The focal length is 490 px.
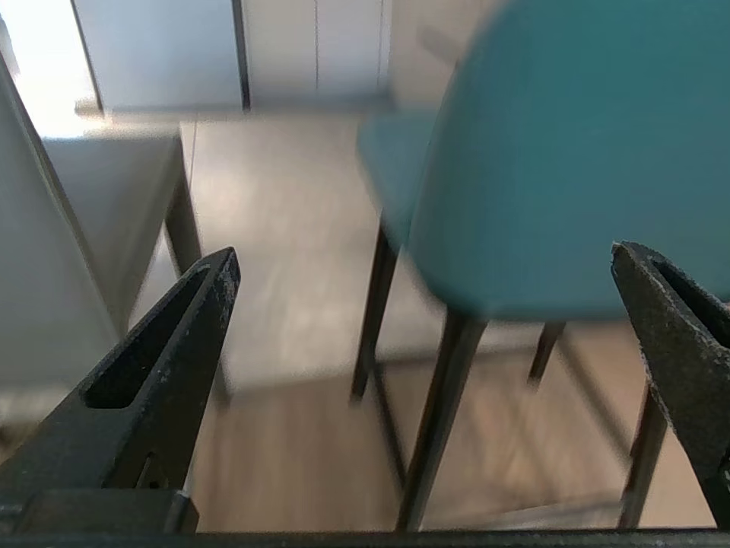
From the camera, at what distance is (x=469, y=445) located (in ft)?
3.051

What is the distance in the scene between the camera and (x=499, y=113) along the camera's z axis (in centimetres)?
29.3

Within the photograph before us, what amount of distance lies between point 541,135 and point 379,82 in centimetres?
232.1

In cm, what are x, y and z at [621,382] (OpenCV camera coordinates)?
(57.7, 24.4, 106.6)

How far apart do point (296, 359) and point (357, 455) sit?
0.271 m

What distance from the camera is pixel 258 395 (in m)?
1.010

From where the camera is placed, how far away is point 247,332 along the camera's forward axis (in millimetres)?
1154

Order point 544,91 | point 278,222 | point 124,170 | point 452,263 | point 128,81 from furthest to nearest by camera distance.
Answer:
1. point 128,81
2. point 278,222
3. point 124,170
4. point 452,263
5. point 544,91

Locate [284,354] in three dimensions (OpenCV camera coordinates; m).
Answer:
(-0.178, 0.179, 1.103)

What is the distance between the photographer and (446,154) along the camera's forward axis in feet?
1.116

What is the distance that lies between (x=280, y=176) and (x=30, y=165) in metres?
1.576

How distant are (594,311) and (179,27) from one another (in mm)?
2163

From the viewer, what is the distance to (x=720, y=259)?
1.238ft

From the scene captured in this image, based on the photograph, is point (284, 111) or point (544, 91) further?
point (284, 111)

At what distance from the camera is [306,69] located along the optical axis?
233.8 cm

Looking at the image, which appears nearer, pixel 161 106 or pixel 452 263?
pixel 452 263

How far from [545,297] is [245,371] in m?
0.798

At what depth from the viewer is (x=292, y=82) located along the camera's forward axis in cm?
236.1

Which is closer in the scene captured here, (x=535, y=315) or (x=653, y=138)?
(x=653, y=138)

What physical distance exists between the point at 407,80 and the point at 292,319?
139.5 cm

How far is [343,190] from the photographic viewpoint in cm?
174.1

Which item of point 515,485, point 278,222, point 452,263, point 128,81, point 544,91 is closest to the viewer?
point 544,91

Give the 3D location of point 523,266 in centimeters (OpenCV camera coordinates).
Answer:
(12.2, -0.6, 37.0)
